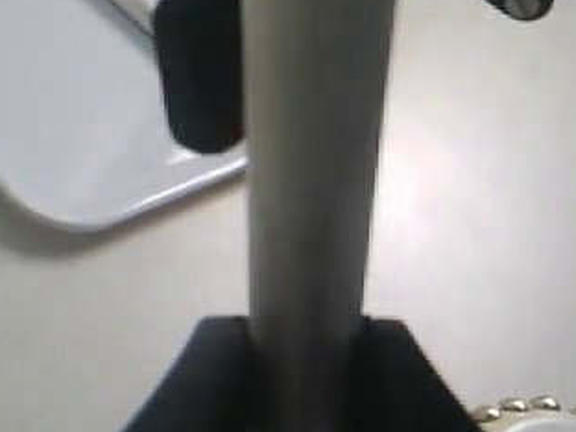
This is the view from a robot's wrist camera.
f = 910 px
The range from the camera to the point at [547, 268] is 0.51 metres.
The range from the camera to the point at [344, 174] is 0.09 metres.
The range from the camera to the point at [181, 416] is 0.09 metres.
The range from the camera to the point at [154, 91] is 0.46 metres.
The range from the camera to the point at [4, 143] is 0.40 metres.
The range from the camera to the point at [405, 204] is 0.50 metres.
